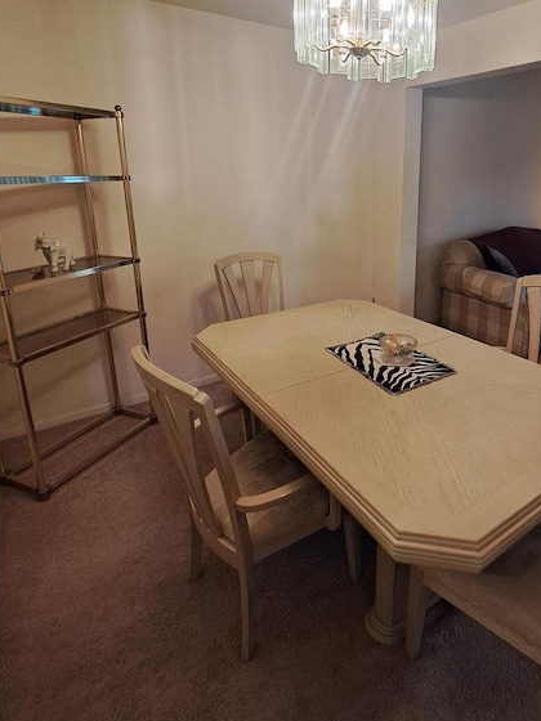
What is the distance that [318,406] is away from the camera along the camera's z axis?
4.52 ft

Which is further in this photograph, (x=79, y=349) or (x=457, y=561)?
(x=79, y=349)

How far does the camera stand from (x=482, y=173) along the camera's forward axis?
3.73 m

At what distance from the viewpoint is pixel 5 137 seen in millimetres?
2154

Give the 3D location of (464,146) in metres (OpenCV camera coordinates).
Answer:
(1.79, -1.99, 3.52)

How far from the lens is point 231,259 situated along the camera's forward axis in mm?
2564

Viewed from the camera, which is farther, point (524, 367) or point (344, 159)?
point (344, 159)

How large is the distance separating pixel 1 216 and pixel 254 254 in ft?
4.24

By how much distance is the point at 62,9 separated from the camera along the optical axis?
2032 mm

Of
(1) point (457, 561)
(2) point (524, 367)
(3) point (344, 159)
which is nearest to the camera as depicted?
(1) point (457, 561)

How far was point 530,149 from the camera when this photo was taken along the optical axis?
13.1 feet

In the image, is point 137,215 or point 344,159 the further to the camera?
point 344,159

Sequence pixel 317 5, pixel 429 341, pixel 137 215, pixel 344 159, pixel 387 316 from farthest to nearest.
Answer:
pixel 344 159, pixel 137 215, pixel 387 316, pixel 429 341, pixel 317 5

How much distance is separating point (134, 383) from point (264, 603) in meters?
1.68

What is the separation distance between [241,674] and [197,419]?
852 mm

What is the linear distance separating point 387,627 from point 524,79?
4.56 m

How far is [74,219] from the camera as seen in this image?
8.02 feet

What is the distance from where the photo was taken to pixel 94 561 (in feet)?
6.32

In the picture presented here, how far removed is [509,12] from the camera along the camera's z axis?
1.98 meters

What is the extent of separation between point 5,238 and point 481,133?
3.86 meters

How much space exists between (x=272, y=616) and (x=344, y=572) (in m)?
0.30

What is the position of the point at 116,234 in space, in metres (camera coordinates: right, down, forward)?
(-0.89, -0.77, 2.58)

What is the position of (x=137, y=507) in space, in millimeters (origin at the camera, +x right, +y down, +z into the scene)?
(-576, 625, 2161)
